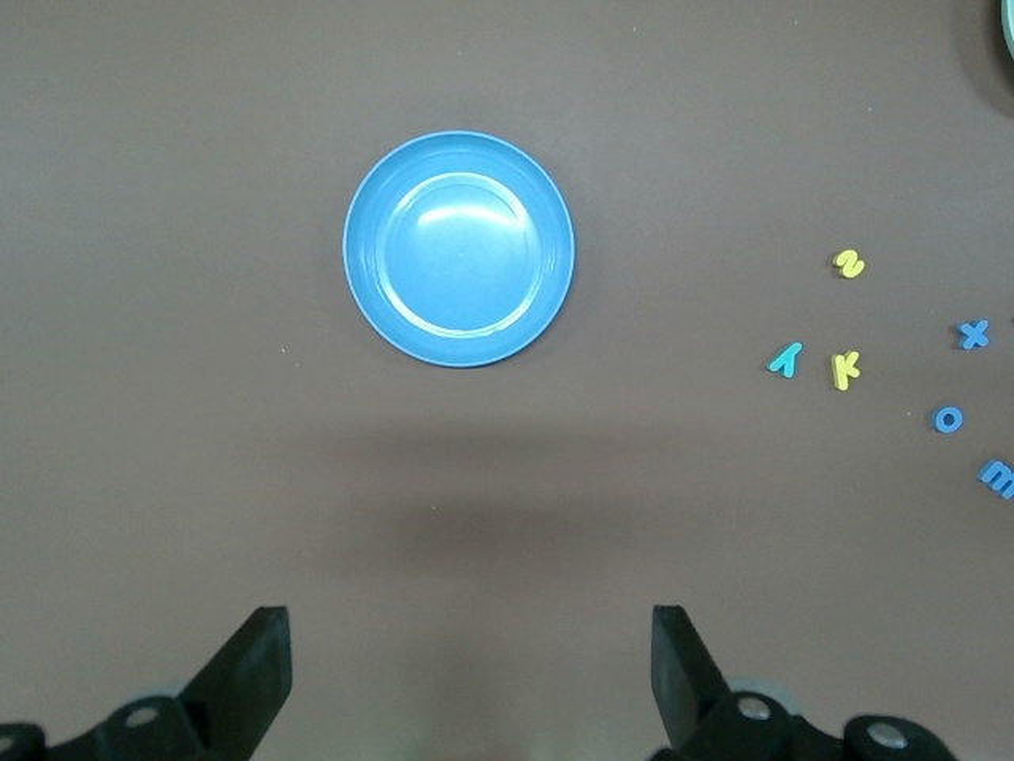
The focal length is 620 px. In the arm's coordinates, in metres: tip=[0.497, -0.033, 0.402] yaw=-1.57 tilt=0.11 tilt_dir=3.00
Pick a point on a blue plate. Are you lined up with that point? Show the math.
Blue plate: pixel (460, 233)
Going straight down, the gripper lands at: (507, 368)
Gap right in the picture ≈ -0.039 m
Gap up in the picture ≈ 0.121 m
Picture right, in the arm's axes = (cos(yaw), sin(yaw)) = (cos(-1.57), sin(-1.57)) = (0.001, -1.000)
Picture up, in the arm's axes = (-sin(yaw), cos(yaw)) = (1.000, 0.001)
Move = gap right × picture right + gap up × picture up = -0.039 × (0.001, -1.000) + 0.121 × (1.000, 0.001) = (0.121, 0.039) m
Goal = tip + move = (0.497, -0.033) + (0.121, 0.039) = (0.618, 0.006) m
Length of the move = √(0.121² + 0.039²) = 0.127 m
Lined up (within 0.02 m)? 0.127 ≥ 0.02, so no
